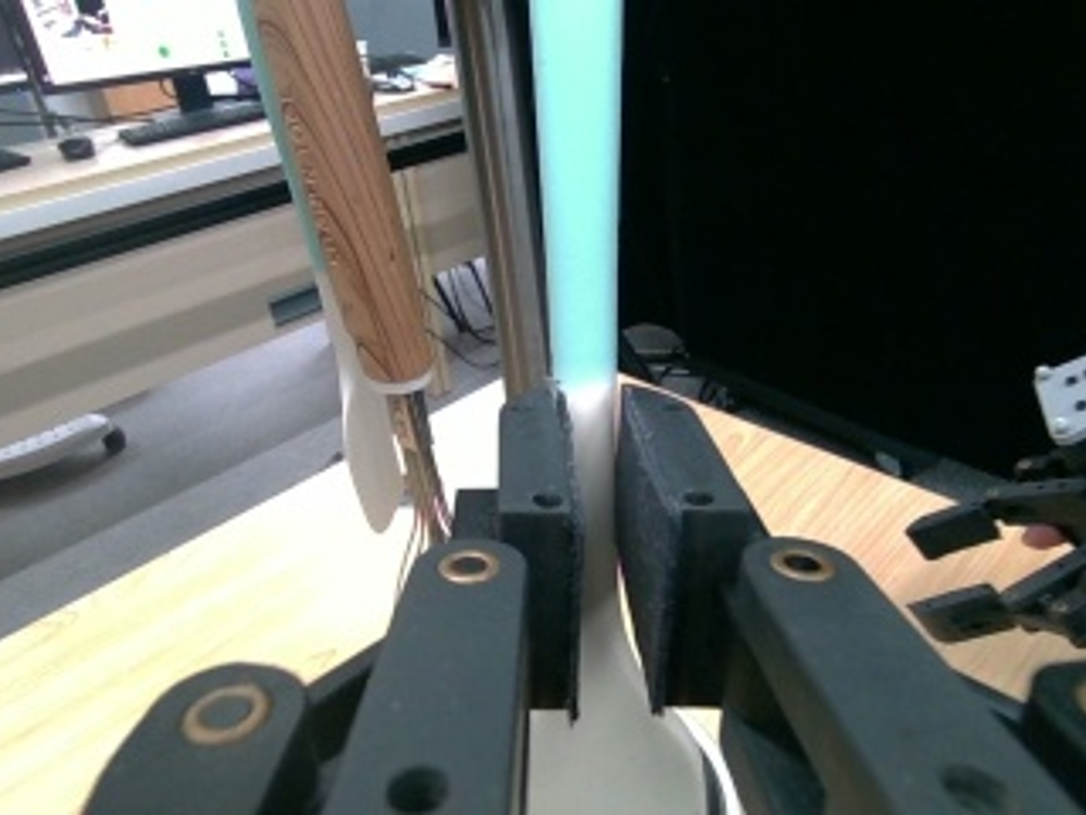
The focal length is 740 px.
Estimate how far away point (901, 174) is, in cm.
97.6
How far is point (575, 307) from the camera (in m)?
0.094
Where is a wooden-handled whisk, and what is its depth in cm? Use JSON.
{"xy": [310, 66], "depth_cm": 14.3}
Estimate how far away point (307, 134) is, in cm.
15.1
